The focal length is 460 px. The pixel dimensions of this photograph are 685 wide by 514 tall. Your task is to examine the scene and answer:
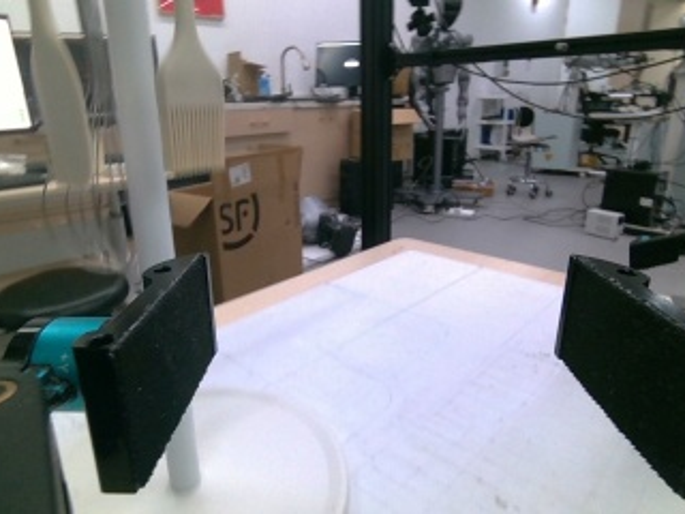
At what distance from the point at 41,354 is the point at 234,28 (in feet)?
11.703

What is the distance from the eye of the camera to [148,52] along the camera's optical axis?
0.706 ft

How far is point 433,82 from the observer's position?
3.387 m

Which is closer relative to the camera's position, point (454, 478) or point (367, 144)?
point (454, 478)

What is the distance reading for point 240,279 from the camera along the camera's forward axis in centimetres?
189.9

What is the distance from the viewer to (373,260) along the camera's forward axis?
75.2cm

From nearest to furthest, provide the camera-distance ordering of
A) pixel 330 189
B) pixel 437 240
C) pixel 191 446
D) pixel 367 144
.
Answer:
pixel 191 446 < pixel 367 144 < pixel 437 240 < pixel 330 189

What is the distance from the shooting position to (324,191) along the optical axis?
3436mm

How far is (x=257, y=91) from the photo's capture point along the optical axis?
3.222 meters

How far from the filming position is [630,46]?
3.217ft

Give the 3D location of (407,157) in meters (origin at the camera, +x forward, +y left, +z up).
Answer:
(3.569, -0.501, 0.766)

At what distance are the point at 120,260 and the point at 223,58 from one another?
1.880 metres

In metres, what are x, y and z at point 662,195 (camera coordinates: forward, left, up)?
(2.731, -1.890, 0.361)

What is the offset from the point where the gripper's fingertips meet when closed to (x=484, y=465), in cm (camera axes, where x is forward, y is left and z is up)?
(20.7, -8.8, -13.8)

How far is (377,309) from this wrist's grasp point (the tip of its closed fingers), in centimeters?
44.7

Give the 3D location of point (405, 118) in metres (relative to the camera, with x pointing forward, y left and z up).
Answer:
(3.301, -0.449, 0.984)

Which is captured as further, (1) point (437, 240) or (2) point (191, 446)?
(1) point (437, 240)

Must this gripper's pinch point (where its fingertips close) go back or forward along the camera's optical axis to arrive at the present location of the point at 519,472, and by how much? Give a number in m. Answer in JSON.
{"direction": "forward", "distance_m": 0.201}

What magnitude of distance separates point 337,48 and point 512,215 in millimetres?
1823

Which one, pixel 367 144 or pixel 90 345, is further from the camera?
pixel 367 144

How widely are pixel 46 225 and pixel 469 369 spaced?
1.816m

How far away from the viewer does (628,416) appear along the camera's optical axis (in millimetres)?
81

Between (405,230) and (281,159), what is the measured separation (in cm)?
127.3

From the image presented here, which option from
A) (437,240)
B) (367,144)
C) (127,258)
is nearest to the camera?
(367,144)

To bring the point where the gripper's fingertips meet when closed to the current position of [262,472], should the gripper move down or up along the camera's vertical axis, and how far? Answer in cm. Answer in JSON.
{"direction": "down", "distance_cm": 13.4}

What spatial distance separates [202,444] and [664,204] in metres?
3.204

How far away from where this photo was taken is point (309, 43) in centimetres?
358.8
